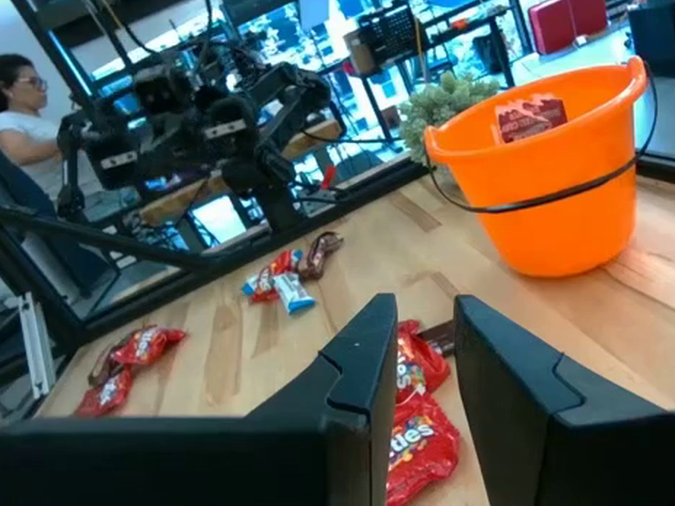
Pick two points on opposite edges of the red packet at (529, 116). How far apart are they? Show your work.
Real span ~ 6.0 cm
Edges: (498, 126), (564, 105)
Span in the image = sqrt((564 - 498)**2 + (126 - 105)**2) = 69 px
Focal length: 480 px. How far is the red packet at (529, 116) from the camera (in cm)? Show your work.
Distance = focal length * real span / span in the image = 480 * 6.0 / 69 = 41.7 cm
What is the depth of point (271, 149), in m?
0.701
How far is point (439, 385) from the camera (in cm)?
33.9
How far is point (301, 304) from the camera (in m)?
0.521
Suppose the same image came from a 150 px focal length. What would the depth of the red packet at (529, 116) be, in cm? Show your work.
Distance = focal length * real span / span in the image = 150 * 6.0 / 69 = 13.0 cm
